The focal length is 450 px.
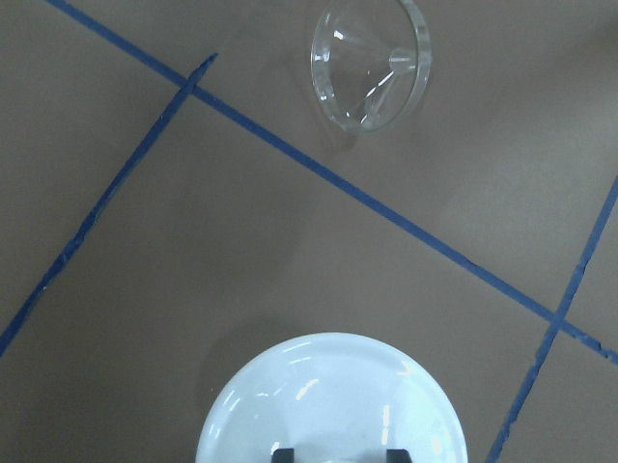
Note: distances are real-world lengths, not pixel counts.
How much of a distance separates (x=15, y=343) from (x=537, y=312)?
45.0 cm

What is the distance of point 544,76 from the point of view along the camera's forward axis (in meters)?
0.451

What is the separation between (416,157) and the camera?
1.383ft

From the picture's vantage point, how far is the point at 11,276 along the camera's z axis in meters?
0.368

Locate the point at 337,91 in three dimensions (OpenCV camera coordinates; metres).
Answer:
(0.027, -0.134, 0.423)

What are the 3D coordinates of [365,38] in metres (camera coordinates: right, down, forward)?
(0.055, -0.189, 0.434)

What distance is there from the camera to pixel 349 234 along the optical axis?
1.324 ft

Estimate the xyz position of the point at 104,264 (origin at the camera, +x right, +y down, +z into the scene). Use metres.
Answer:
(-0.172, 0.026, 0.378)

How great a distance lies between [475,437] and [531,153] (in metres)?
0.270

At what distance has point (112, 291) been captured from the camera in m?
0.375

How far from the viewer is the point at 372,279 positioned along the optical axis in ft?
1.312

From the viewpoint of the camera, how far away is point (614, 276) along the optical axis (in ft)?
1.390

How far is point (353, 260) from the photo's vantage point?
401 millimetres

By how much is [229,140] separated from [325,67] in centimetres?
11.7

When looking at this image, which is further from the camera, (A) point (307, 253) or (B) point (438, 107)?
(B) point (438, 107)

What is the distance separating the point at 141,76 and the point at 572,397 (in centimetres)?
48.6

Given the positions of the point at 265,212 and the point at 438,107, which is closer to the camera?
the point at 265,212

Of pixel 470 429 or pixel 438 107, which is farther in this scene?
pixel 438 107

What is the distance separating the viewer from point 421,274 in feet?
1.329

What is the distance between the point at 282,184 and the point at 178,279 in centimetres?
12.3

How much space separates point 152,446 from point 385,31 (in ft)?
1.404
